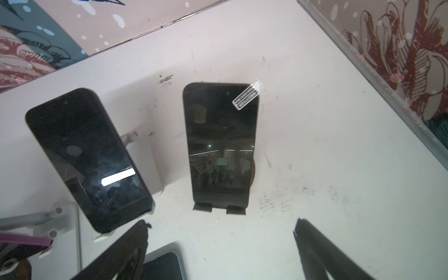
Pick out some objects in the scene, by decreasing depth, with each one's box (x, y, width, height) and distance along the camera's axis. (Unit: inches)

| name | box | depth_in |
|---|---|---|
| black phone stand | [193, 202, 53, 13] | 8.1 |
| black smartphone | [25, 88, 128, 145] | 6.5 |
| black smartphone | [183, 82, 76, 128] | 6.3 |

